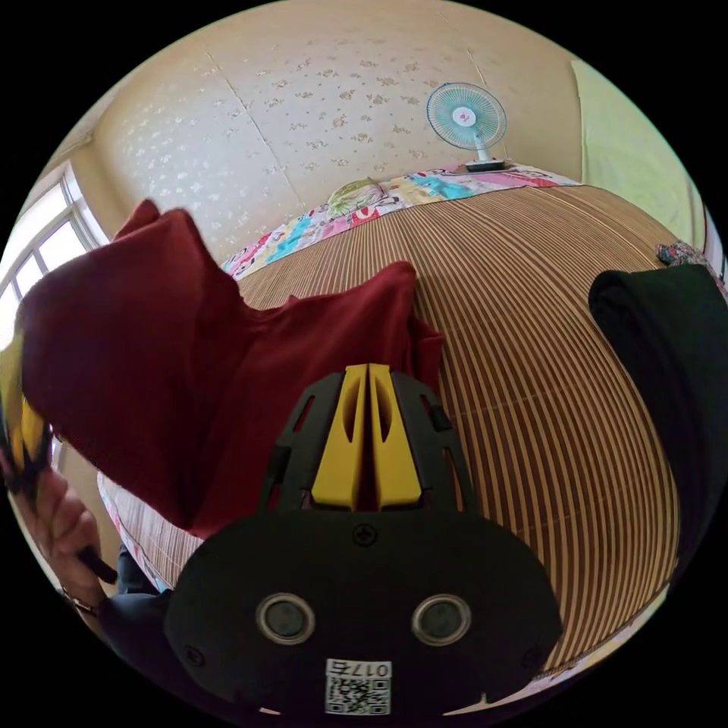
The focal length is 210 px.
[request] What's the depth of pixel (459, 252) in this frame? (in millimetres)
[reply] 338 millimetres.
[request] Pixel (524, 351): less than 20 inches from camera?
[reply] Yes.
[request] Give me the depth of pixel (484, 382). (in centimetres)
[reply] 18.9 centimetres.
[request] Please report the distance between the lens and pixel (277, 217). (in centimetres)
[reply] 143.5 centimetres.
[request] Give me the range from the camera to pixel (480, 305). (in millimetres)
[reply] 247 millimetres.
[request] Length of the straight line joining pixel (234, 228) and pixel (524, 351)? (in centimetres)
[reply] 220.4 centimetres.
